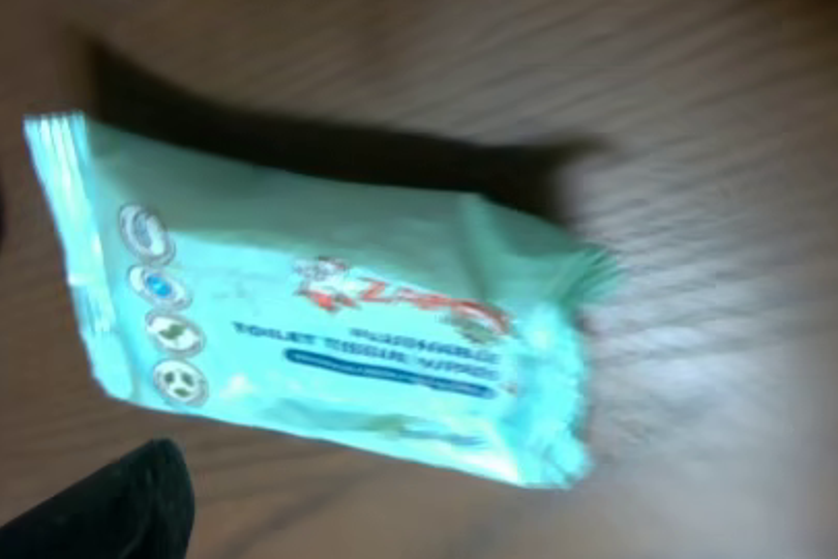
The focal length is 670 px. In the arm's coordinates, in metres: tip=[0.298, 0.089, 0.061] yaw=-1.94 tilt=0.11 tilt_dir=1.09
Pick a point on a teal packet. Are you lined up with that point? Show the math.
Teal packet: at (317, 309)
Going straight down, the gripper lands at: (538, 310)
Offset right in the image ≈ -0.049 m
Offset up in the image ≈ -0.004 m
Image right, in the arm's axes = (cos(yaw), sin(yaw)) = (cos(-1.94), sin(-1.94)) = (-0.361, -0.933)
Image up, in the arm's axes = (-sin(yaw), cos(yaw)) = (0.933, -0.361)
Move = offset right * image right + offset up * image up = -0.049 * (-0.361, -0.933) + (-0.004) * (0.933, -0.361) = (0.014, 0.047) m
New position = tip + move = (0.298, 0.089) + (0.014, 0.047) = (0.312, 0.136) m
Distance to move = sqrt(0.014^2 + 0.047^2) = 0.049 m
Lined up (within 0.02 m)? 0.049 >= 0.02, so no
